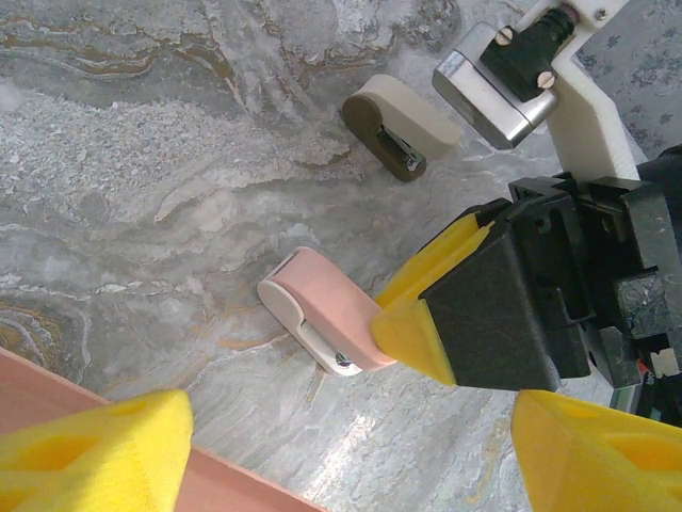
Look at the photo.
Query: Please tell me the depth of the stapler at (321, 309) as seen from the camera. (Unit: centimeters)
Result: 17.4 cm.
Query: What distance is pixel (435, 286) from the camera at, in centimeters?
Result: 14.3 cm.
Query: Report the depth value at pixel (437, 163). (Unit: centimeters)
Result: 28.9 cm.
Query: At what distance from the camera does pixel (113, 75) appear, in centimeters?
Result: 19.1 cm.
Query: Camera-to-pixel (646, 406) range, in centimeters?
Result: 32.0 cm.
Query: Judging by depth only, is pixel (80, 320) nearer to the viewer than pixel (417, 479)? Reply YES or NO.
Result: YES.
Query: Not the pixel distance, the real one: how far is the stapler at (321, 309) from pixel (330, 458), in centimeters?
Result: 7.4 cm.
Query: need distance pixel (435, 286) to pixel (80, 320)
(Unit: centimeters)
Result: 13.4 cm.
